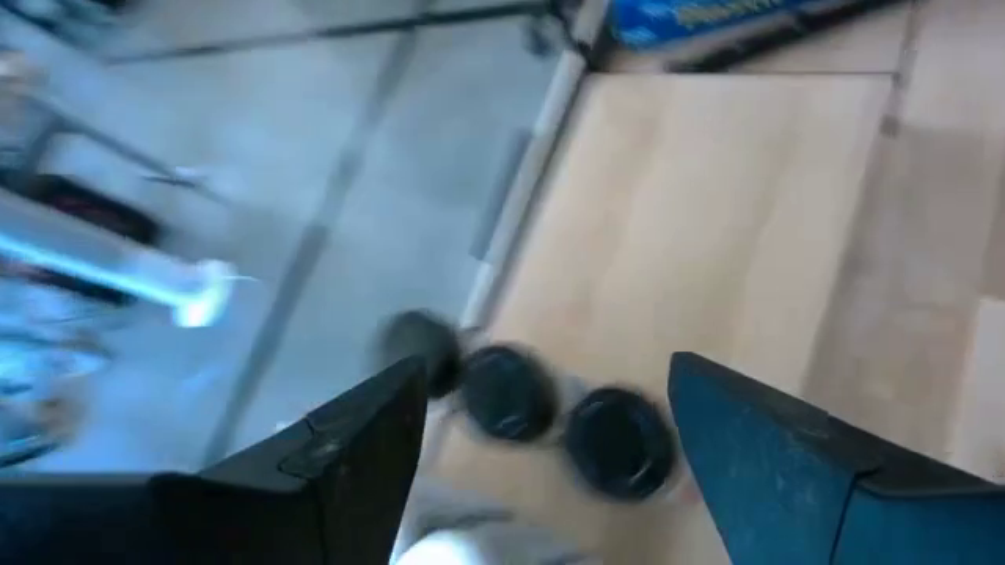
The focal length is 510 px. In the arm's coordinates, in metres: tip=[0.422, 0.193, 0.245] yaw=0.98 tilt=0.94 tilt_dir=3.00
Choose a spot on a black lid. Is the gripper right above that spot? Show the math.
Black lid: at (619, 437)
Where the gripper would land: (667, 439)
Error right in the picture ≈ -0.017 m
Error up in the picture ≈ 0.003 m
Picture right, in the arm's axes = (cos(yaw), sin(yaw)) = (cos(0.98), sin(0.98)) = (0.557, 0.830)
Picture up, in the arm's axes = (-sin(yaw), cos(yaw)) = (-0.830, 0.557)
Move = error right × picture right + error up × picture up = -0.017 × (0.557, 0.830) + 0.003 × (-0.830, 0.557) = (-0.012, -0.012) m
Goal = tip + move = (0.422, 0.193) + (-0.012, -0.012) = (0.410, 0.181) m
Distance to move = √((-0.012)² + (-0.012)²) = 0.017 m
Lined up (within 0.02 m)? 0.017 < 0.02, so yes
